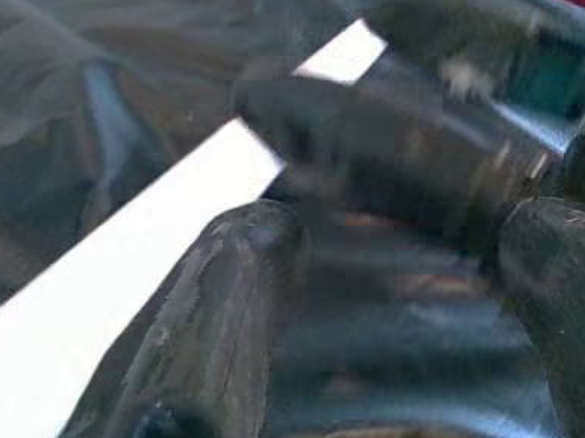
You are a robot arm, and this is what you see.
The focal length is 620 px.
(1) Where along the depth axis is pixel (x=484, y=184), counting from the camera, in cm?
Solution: 11.6 cm
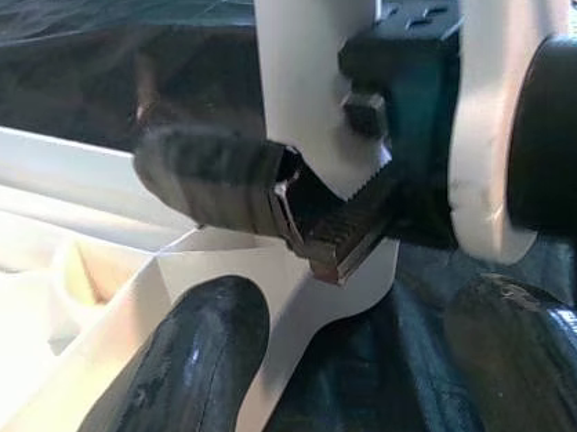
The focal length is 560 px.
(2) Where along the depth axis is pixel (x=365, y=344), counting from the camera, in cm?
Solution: 19.3 cm
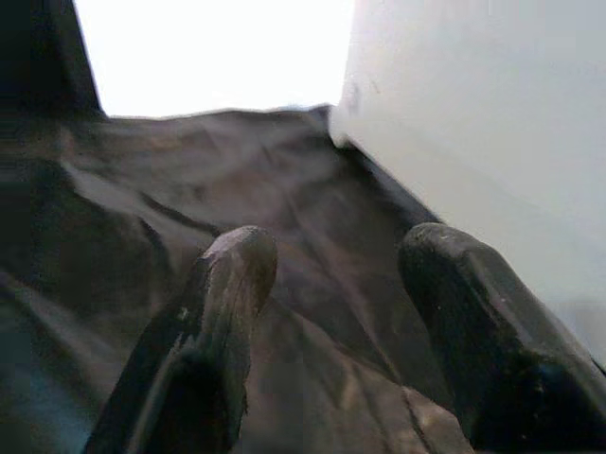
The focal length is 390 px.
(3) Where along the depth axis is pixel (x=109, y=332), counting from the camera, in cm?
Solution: 20.0 cm
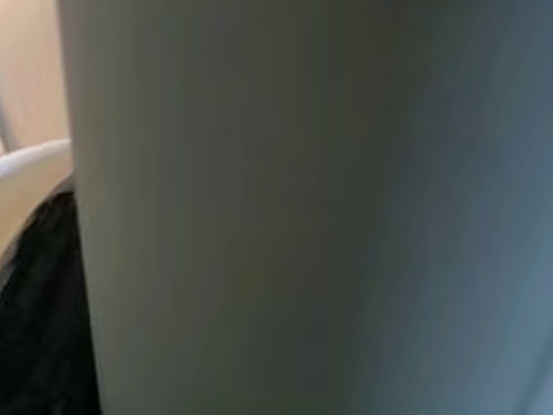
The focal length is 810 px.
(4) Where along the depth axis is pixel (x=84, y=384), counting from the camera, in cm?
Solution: 6.1 cm
